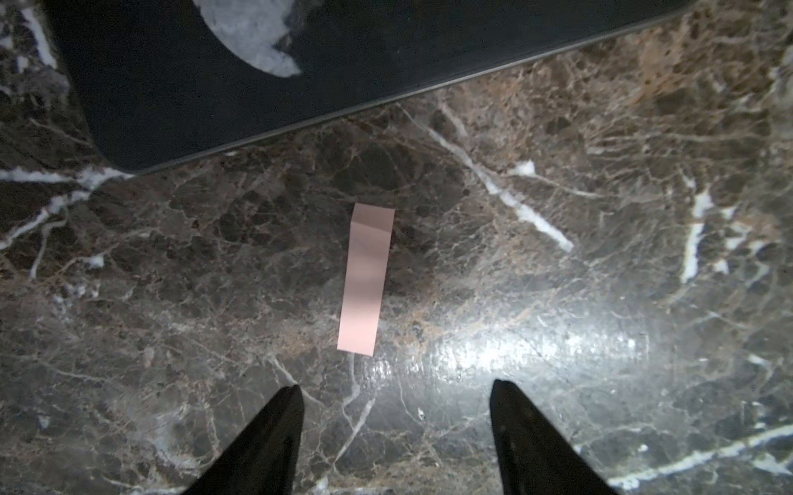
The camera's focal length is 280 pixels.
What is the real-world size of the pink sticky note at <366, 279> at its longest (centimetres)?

A ruler laid along the pink sticky note at <366, 279> would read about 7.2cm.

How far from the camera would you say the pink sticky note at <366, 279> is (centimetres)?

The pink sticky note at <366, 279> lies at roughly 13.9cm from the camera.

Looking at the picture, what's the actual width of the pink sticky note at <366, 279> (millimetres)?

A gripper closing on the pink sticky note at <366, 279> needs an opening of about 20mm.

